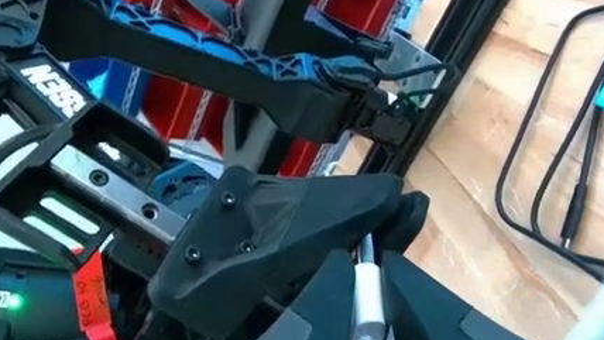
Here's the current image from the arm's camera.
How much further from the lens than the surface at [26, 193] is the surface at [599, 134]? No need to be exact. 15 cm
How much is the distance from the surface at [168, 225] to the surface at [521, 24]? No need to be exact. 39 cm
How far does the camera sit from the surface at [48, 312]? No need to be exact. 20 cm
